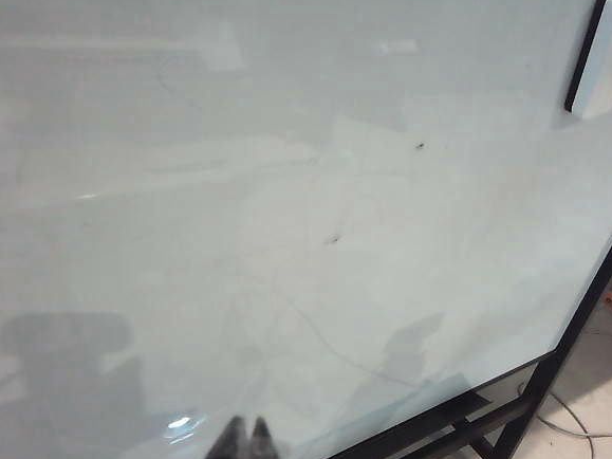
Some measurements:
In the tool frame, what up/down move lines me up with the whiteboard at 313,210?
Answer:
3.4 in down
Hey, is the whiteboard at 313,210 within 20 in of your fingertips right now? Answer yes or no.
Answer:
yes
